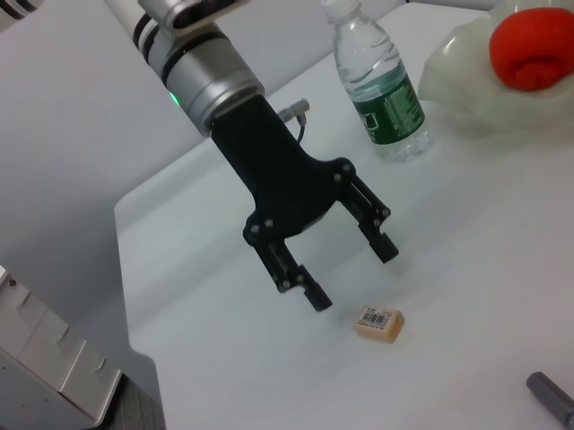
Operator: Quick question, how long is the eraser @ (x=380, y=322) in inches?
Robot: Roughly 1.3in
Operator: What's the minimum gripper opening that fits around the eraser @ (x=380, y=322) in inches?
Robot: Roughly 0.9in
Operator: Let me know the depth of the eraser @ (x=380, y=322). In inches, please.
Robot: Roughly 15.8in
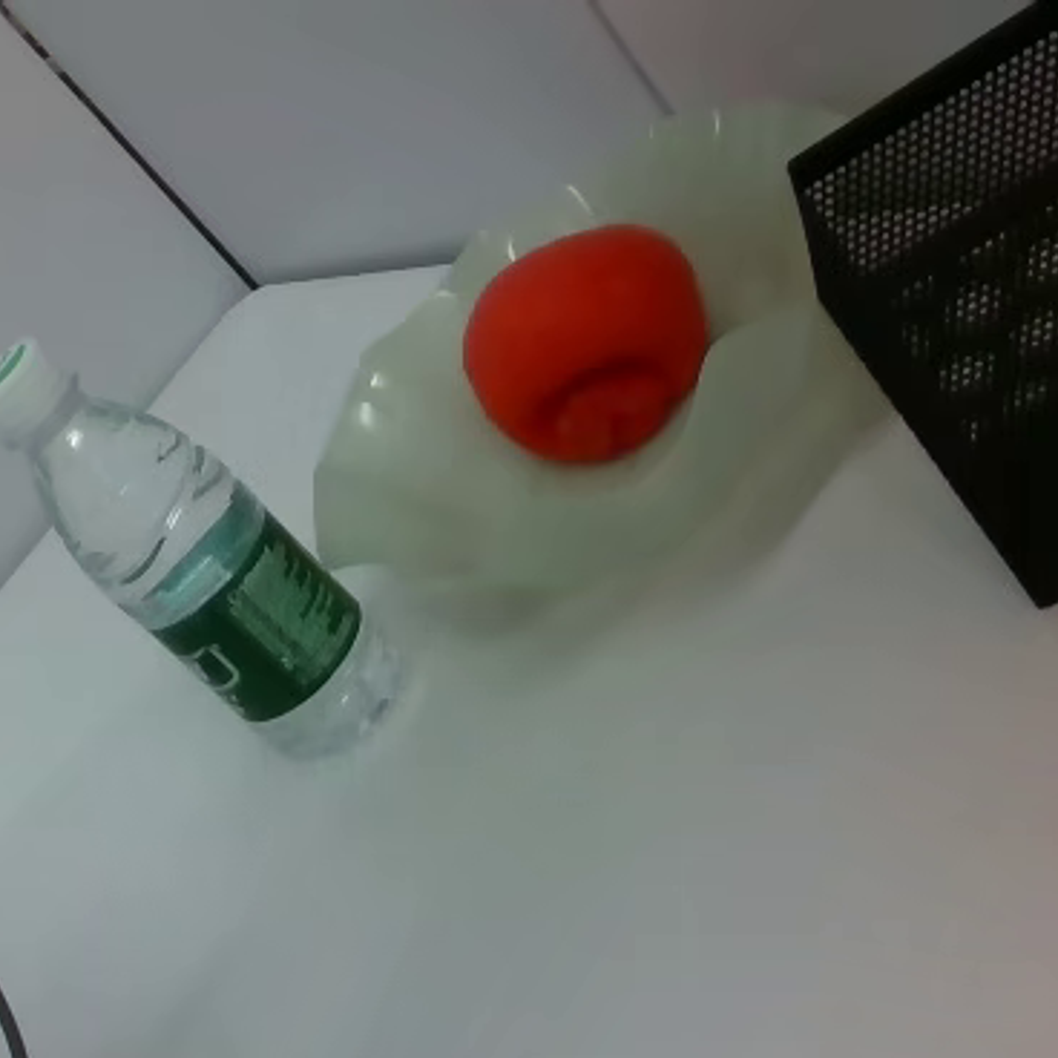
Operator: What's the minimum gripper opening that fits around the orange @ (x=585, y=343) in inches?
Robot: Roughly 3.4in
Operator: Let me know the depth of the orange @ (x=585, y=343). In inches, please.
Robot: Roughly 23.7in
